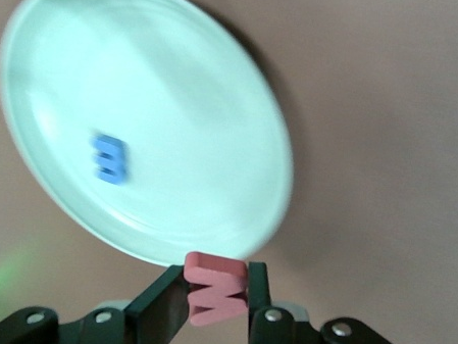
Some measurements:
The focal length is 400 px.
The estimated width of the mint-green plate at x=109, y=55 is 197 mm.
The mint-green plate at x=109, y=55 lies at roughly 247 mm from the camera.
